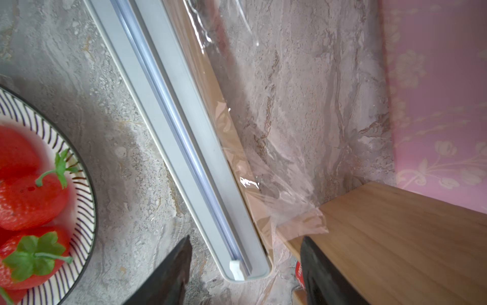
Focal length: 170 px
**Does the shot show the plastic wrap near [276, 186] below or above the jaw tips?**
above

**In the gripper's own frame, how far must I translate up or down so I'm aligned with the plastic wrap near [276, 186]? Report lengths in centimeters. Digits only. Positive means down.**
6.2

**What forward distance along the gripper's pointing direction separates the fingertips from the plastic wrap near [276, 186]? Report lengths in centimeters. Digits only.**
13.0

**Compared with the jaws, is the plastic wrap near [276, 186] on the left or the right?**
right

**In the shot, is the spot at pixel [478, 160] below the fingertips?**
no

